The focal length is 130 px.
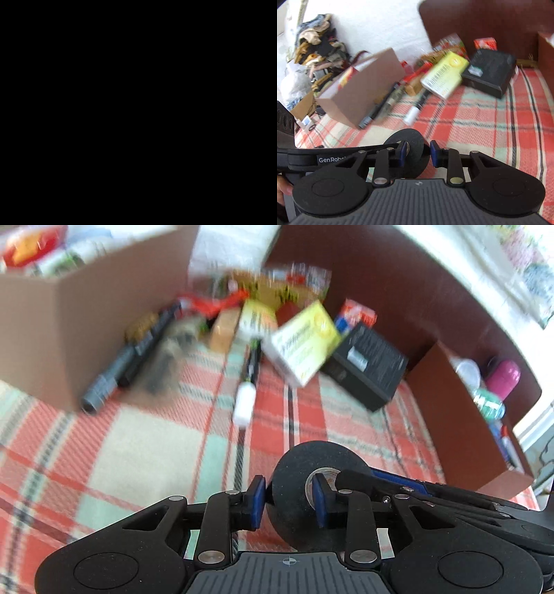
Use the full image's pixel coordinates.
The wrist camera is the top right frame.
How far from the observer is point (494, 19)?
9.22 inches

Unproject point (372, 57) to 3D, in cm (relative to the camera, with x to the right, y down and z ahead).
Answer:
(-19.0, -22.0, 47.0)

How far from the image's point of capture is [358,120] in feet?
1.031

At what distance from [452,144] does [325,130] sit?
0.473 m

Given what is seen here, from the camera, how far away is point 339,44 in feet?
1.740

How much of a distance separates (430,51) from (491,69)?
25.4cm

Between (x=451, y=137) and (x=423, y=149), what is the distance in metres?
0.095

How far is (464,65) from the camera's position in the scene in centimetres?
28.2

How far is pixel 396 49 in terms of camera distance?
1.575 ft

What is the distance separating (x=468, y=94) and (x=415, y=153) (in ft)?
0.649

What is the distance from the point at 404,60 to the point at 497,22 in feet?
1.186

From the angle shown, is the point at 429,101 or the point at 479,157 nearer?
the point at 479,157

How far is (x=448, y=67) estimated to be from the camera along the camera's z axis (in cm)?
29.1

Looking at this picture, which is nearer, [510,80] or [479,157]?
[479,157]

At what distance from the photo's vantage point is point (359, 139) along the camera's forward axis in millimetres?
295

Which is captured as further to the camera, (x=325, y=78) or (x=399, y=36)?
(x=325, y=78)

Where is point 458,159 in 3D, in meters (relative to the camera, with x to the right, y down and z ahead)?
(0.026, 0.032, 0.080)

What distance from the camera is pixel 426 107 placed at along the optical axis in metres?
0.294

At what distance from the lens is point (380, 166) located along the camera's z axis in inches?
2.74

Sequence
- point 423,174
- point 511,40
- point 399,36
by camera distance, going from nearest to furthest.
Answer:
point 423,174
point 511,40
point 399,36

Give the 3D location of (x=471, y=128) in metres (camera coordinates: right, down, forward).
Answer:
(0.088, 0.028, 0.206)

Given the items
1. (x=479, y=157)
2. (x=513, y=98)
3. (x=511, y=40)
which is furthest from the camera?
(x=511, y=40)

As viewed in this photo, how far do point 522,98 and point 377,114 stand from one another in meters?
0.347
